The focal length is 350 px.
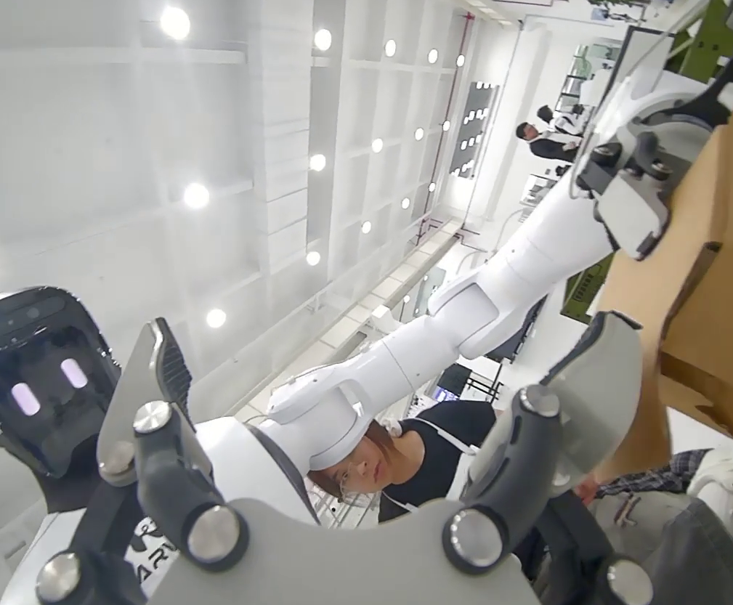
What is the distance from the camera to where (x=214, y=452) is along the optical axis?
0.372m

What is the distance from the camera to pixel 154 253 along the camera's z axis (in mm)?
3763

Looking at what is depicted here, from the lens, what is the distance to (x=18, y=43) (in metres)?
2.368

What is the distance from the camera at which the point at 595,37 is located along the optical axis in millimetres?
4951

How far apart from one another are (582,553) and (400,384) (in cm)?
43.0

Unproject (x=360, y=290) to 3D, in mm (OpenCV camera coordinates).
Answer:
(-214, -202, 7008)

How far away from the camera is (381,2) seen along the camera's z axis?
181.45 inches

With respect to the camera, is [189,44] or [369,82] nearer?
[189,44]

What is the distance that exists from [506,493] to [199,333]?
5054 mm

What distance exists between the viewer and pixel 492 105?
21.648 feet

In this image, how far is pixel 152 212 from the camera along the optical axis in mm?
3600

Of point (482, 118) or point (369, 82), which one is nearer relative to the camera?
point (369, 82)

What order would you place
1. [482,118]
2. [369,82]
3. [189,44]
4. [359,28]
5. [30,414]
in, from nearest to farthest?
[30,414] < [189,44] < [359,28] < [369,82] < [482,118]

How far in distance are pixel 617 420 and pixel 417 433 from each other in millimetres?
824

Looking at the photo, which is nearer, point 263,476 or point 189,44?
point 263,476

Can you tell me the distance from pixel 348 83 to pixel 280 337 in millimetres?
3986

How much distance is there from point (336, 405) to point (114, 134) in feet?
12.934

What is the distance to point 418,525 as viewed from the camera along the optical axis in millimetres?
61

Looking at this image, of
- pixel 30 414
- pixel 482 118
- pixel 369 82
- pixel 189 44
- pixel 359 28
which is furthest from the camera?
pixel 482 118

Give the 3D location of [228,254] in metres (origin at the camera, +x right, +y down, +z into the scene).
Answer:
(-1.859, -0.609, 4.476)

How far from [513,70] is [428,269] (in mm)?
4022

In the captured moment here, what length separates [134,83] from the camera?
3.085 meters

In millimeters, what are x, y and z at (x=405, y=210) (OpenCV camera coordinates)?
(712, -1884, 7268)
